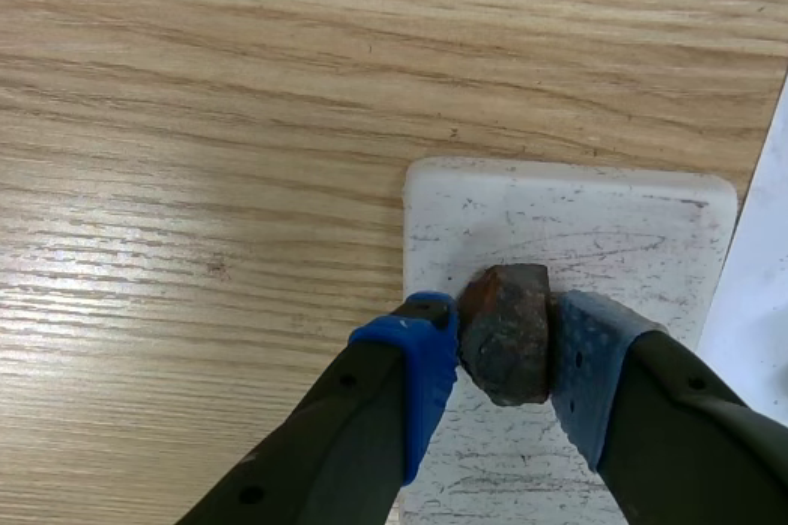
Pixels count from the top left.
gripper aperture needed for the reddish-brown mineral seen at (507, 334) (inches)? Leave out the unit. 0.8
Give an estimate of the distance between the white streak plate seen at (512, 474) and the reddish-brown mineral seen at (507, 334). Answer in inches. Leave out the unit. 1.4
